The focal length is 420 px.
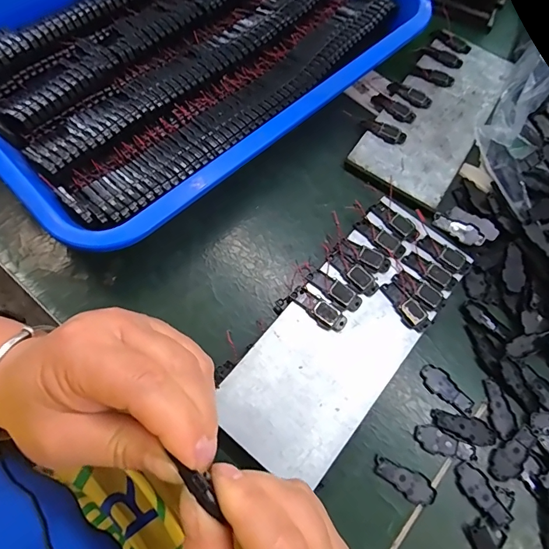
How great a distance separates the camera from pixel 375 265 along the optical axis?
28.6 centimetres

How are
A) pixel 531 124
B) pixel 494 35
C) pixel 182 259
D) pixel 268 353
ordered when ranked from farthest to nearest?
1. pixel 494 35
2. pixel 531 124
3. pixel 182 259
4. pixel 268 353

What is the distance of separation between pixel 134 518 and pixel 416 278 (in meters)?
0.241

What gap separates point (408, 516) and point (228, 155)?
0.822 ft

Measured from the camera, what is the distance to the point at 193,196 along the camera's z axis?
269mm

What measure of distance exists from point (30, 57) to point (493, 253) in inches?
15.20

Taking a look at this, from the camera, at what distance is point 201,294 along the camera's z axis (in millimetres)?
288

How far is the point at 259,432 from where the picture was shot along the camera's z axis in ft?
0.796

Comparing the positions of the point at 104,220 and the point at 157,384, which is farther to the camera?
the point at 104,220

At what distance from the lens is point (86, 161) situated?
0.956ft

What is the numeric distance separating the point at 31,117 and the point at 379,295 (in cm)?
27.3

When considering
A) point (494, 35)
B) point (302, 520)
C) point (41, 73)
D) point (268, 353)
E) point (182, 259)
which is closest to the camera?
point (302, 520)

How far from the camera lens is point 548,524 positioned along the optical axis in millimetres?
247

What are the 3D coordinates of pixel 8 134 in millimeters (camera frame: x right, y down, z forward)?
(-190, -100, 297)

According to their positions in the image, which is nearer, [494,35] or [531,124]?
[531,124]

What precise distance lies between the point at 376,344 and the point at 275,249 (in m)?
0.098

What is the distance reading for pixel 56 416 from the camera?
169 mm

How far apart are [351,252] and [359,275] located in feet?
0.059

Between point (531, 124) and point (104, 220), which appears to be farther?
point (531, 124)

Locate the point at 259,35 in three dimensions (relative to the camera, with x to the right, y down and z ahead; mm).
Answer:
(-13, -195, 338)

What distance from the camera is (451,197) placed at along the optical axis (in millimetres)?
338

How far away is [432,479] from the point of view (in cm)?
25.5

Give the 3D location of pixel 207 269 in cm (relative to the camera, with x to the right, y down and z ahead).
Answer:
(-4.8, -0.4, 29.5)
